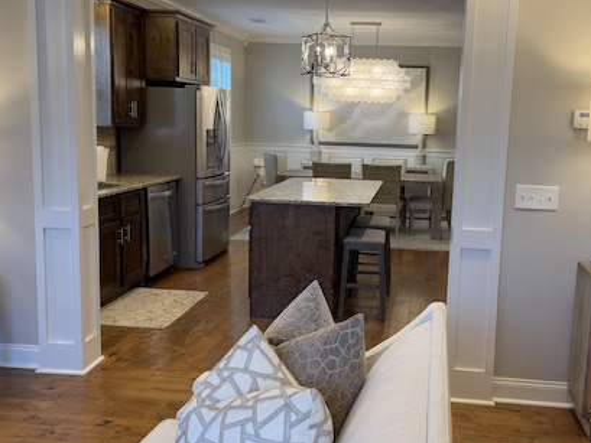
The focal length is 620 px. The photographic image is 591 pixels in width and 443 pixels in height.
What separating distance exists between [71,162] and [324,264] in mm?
1867

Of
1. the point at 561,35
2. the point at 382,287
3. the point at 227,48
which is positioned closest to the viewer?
the point at 561,35

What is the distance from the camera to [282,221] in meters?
4.50

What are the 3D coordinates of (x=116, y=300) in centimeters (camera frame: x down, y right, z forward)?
(61, -136, 494)

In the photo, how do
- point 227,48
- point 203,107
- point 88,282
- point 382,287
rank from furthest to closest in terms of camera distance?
point 227,48 → point 203,107 → point 382,287 → point 88,282

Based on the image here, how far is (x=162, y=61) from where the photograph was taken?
18.5 ft

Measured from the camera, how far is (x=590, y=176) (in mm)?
2934

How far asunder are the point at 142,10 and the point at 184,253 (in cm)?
222

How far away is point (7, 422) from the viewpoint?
3052 mm

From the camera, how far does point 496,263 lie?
9.88 feet

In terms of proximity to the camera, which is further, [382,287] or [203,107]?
[203,107]

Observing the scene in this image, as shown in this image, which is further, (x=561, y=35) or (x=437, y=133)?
(x=437, y=133)

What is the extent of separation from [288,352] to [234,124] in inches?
311

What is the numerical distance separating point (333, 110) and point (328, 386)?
8064mm

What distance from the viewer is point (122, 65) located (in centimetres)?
530

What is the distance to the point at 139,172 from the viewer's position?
583cm

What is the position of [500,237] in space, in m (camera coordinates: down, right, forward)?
(0.08, 1.02, 3.00)

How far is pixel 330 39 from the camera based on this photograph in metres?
5.51

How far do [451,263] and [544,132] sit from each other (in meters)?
0.80

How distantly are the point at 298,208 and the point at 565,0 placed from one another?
228 cm

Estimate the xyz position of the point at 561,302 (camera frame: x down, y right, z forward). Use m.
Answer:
(0.41, 1.35, 3.05)

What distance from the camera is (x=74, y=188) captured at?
3.40 metres
